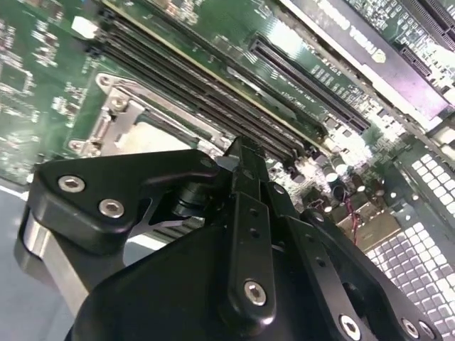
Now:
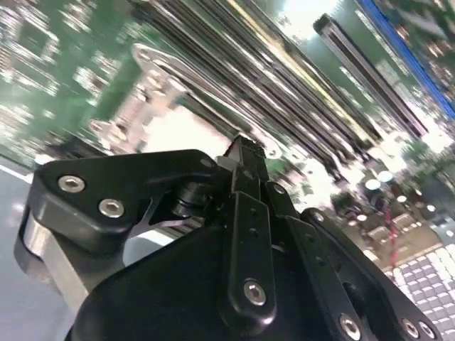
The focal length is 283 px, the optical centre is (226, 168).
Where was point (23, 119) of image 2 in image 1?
[15, 145]
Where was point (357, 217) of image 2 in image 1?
[324, 209]
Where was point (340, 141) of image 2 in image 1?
[293, 140]
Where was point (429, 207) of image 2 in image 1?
[391, 194]
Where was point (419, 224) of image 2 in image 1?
[382, 211]
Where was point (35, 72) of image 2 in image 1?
[18, 104]
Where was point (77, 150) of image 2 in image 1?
hidden
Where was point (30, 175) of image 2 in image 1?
[26, 190]
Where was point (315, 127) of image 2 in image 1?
[267, 130]
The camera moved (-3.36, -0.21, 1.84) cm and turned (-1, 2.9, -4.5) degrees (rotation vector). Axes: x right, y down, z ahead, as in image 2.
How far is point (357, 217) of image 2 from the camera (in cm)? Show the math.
Match in image 1: (324, 209)
Lens distortion: small
Without the rotation = (324, 209) rotated by (1, -2.9, 4.5) degrees = (305, 210)
Parallax in x = 305 - 357 = -52 px
Pixels from centre = 305 - 226 = 79 px
Depth = (focal length * move right - pixels from centre * move ahead) / parallax = (283 * (-3.36) - 79 * 1.84) / (-52) = (-950.88 - 145.36) / (-52) = -1096.24 / (-52) = 21.1 cm
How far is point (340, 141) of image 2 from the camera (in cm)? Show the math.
Match in image 1: (293, 140)
Lens distortion: small
Without the rotation = (293, 140) rotated by (1, -2.9, 4.5) degrees = (280, 140)
Parallax in x = 280 - 340 = -60 px
Pixels from centre = 280 - 226 = 54 px
Depth = (focal length * move right - pixels from centre * move ahead) / parallax = (283 * (-3.36) - 54 * 1.84) / (-60) = (-950.88 - 99.36) / (-60) = -1050.24 / (-60) = 17.5 cm
